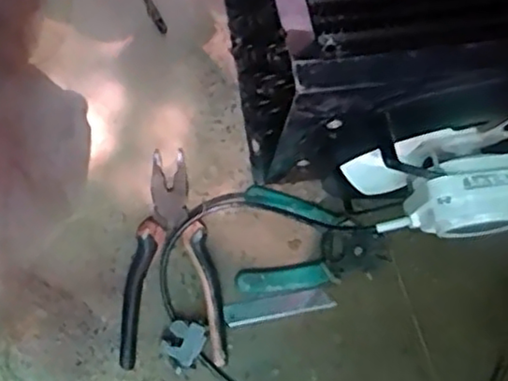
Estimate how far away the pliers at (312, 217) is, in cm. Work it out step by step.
Edges: (243, 268), (366, 268)
Actual span parallel to the image plane ≈ 11.0 cm
Apparent span = 366 − 243 = 123 px
Focal length ≈ 670 px
Depth = focal length × actual span / apparent span = 670 × 11.0 / 123 = 59.9 cm
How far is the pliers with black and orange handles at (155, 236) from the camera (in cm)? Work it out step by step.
Edges: (180, 149), (127, 370)
Actual span parallel to the image plane ≈ 20.3 cm
Apparent span = √((180 − 127)² + (370 − 149)²) = 227 px
Depth = focal length × actual span / apparent span = 670 × 20.3 / 227 = 59.9 cm
